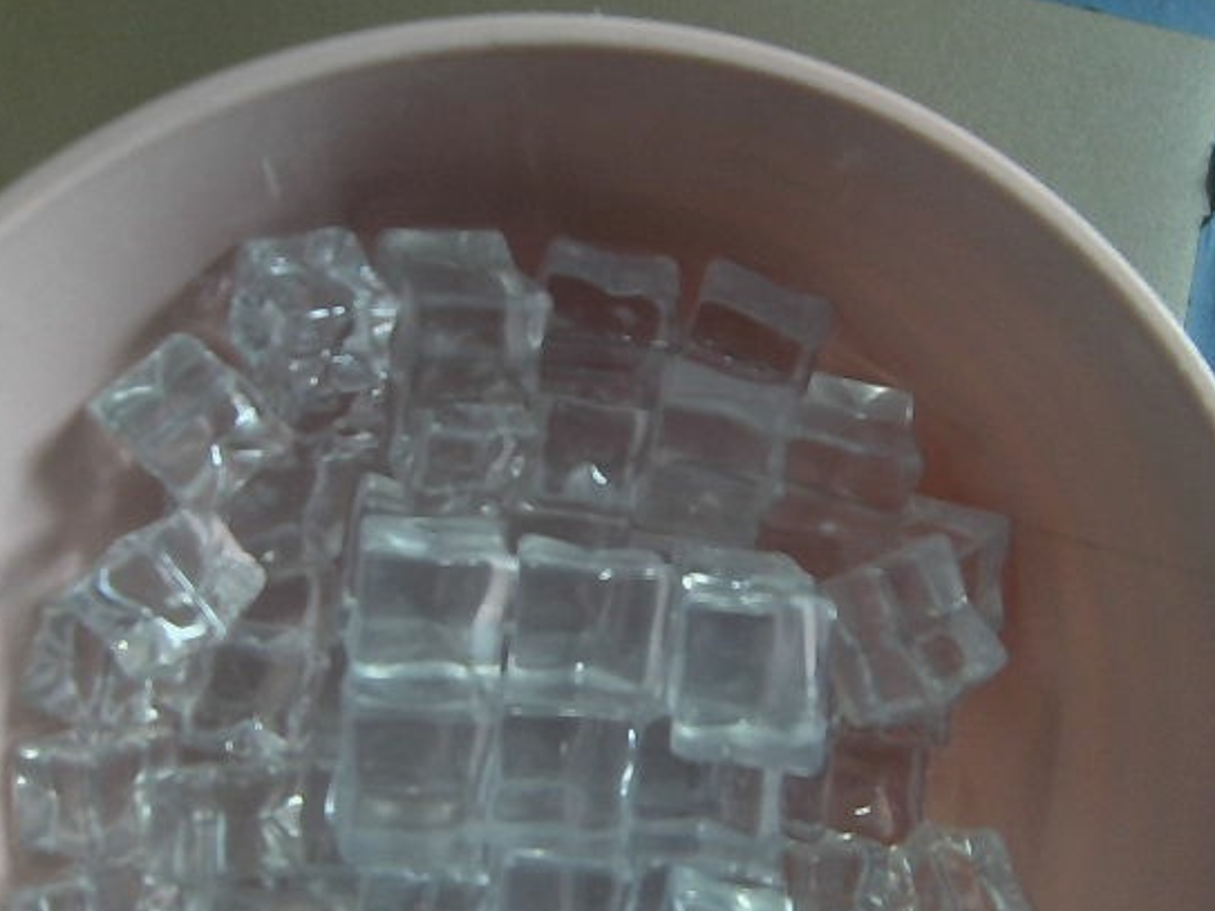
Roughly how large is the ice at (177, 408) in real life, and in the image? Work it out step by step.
Real span ≈ 2.3 cm
Endpoints: (136, 363), (244, 481)
Apparent span = √((244 - 136)² + (481 - 363)²) = 160 px
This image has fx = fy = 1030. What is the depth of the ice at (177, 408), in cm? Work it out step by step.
Distance = focal length · real span / apparent span = 1030 · 2.3 / 160 = 14.8 cm
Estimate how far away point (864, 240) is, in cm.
15.4
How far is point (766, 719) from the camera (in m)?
0.163
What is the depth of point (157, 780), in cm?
16.2
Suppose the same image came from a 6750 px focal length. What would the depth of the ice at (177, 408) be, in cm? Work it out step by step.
Distance = focal length · real span / apparent span = 6750 · 2.3 / 160 = 97.0 cm
